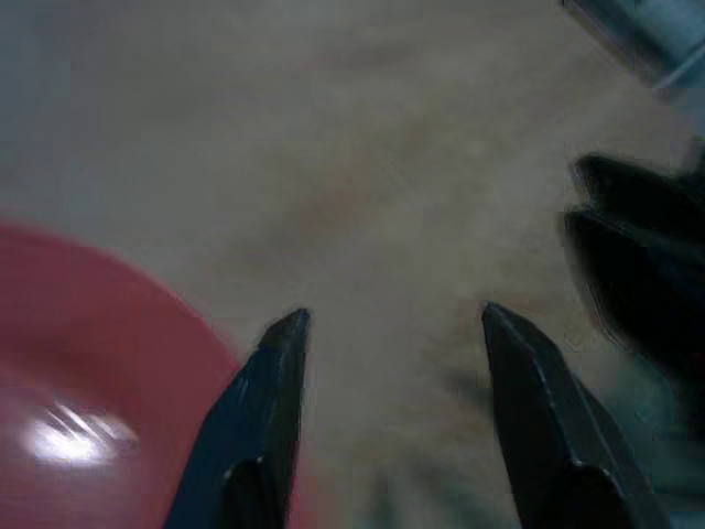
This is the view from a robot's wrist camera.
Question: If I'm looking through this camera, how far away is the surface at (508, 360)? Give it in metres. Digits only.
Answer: 0.086

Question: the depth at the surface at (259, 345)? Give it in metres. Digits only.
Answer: 0.081

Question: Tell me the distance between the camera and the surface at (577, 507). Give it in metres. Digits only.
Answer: 0.065

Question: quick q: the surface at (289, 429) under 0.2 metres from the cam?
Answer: yes

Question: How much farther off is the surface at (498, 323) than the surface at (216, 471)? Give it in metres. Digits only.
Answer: 0.030

